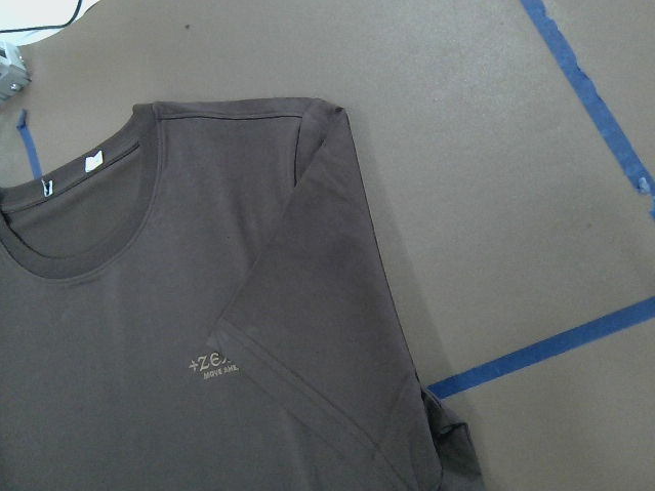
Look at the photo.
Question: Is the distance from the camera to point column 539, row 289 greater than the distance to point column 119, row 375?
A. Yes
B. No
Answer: B.

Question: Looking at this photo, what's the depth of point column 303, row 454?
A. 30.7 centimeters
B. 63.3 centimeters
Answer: A.

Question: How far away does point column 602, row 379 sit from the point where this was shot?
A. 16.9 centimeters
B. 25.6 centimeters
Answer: B.

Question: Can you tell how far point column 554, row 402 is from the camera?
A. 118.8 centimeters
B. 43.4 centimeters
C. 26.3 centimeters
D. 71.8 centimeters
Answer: C.

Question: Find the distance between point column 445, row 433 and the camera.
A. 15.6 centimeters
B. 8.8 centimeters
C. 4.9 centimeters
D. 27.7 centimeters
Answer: D.

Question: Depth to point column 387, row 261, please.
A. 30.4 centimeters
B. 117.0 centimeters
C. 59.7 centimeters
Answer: A.

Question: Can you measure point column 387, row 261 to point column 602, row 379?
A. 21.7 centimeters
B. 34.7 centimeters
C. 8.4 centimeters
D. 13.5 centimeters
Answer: D.

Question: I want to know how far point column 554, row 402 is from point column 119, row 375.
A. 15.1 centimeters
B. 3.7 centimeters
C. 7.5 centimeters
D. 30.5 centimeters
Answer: D.

